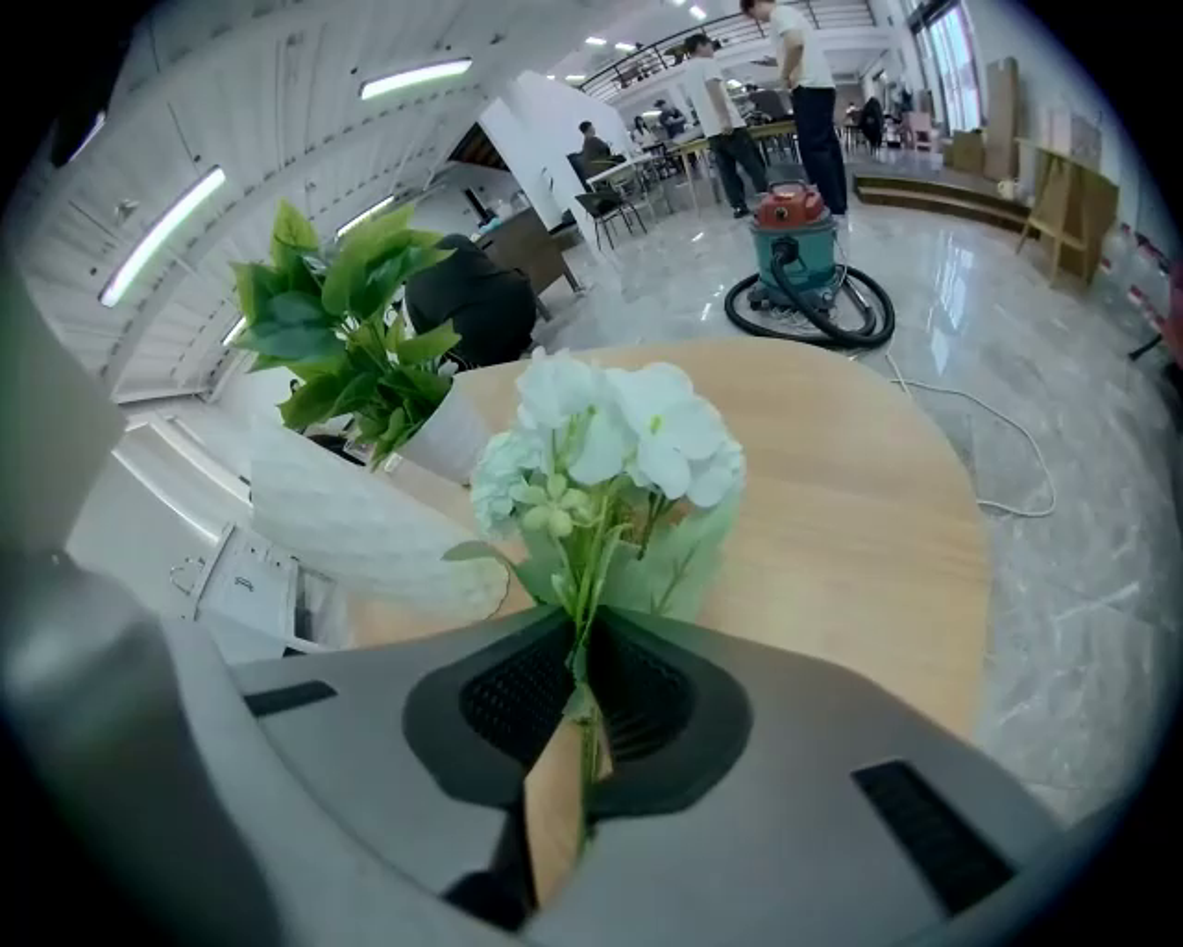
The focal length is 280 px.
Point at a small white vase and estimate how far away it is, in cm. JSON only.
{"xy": [450, 444], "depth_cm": 27.2}
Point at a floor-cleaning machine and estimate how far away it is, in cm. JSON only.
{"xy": [795, 295], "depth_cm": 62.6}
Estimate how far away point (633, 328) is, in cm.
131.4
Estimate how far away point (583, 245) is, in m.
3.409
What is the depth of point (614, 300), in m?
1.632
